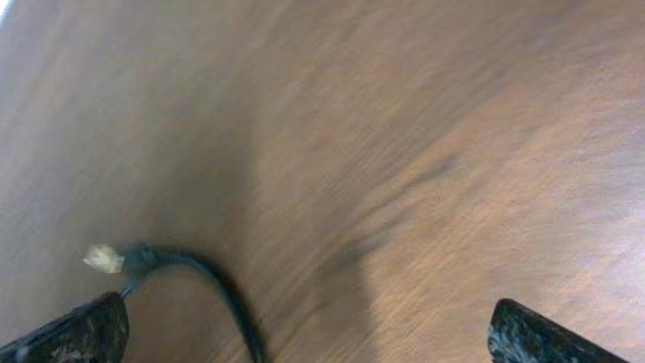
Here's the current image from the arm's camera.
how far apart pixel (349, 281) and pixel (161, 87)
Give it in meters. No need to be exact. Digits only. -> 0.18
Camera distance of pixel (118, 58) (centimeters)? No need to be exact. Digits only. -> 28
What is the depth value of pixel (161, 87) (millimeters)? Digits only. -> 256
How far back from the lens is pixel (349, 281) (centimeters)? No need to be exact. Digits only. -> 19
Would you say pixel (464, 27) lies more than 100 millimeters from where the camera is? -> yes
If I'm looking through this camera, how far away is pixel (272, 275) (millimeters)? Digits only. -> 209
